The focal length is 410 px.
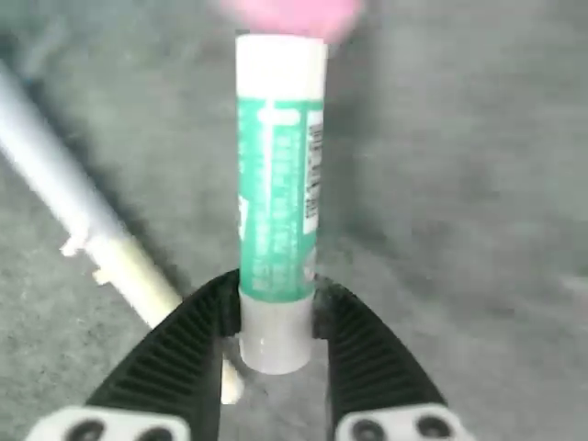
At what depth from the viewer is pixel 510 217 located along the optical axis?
13.7 centimetres

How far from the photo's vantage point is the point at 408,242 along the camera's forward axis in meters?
0.140

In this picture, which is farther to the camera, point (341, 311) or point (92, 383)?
point (92, 383)

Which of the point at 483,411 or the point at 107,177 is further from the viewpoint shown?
the point at 483,411

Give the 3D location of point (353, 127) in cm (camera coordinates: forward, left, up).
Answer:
(12.7, -1.6, 2.9)

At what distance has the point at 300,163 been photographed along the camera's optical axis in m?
0.100

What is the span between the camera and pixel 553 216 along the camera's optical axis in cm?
13.7

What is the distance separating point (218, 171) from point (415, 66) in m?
0.067

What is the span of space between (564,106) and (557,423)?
0.127 metres

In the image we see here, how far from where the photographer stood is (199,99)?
0.124 meters

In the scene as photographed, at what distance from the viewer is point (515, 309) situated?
0.490 ft

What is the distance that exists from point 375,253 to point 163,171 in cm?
7.5

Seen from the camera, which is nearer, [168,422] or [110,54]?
[168,422]

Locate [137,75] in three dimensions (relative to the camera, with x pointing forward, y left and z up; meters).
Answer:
(0.121, 0.048, 0.042)

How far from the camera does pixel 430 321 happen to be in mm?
151

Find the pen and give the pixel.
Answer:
(83, 230)

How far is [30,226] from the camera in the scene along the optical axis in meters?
0.138

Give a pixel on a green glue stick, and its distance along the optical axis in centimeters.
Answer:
(276, 175), 10.0 centimeters

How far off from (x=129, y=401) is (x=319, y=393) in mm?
97
